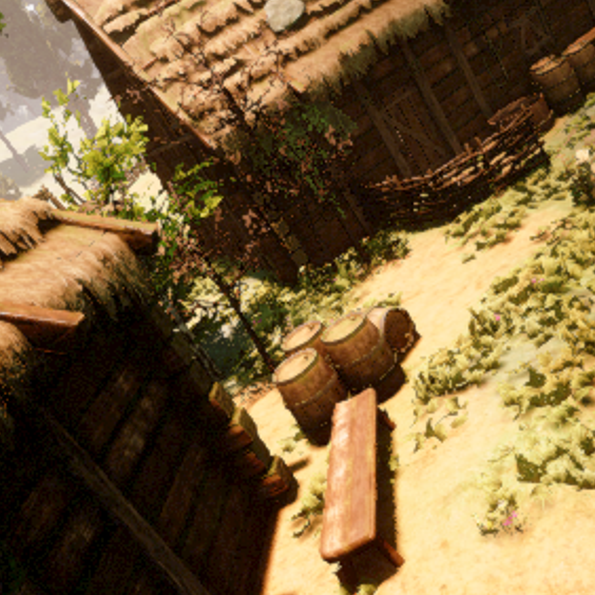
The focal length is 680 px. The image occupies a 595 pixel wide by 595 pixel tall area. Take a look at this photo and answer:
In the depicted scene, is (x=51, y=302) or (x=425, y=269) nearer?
(x=51, y=302)

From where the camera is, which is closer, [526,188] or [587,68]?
[526,188]

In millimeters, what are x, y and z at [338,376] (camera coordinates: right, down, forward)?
(545, 975, 8336)

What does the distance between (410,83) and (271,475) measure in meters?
10.4

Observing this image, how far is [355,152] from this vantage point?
14.5 metres

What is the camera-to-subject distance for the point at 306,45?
1414 cm

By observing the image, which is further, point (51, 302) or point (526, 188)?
point (526, 188)

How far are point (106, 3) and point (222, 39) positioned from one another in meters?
3.05

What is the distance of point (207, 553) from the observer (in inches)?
253

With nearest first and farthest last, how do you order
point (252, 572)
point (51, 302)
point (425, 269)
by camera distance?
1. point (51, 302)
2. point (252, 572)
3. point (425, 269)

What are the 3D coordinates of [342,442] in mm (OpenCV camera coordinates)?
(503, 1503, 7022)

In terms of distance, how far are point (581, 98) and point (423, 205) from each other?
482cm

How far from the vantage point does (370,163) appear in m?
14.7

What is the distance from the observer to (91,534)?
5264 millimetres

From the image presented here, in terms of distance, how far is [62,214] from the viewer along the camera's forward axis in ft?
22.9

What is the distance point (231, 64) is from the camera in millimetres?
13743

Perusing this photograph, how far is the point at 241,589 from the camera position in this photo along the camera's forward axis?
259 inches

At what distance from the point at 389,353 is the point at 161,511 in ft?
11.3

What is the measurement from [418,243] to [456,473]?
6747 millimetres

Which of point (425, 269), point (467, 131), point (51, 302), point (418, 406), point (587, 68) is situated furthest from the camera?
point (467, 131)

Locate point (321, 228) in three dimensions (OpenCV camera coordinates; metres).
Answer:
(0.59, -1.49, 14.56)

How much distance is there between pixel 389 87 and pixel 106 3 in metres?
6.55

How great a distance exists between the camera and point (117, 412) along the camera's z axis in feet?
20.4
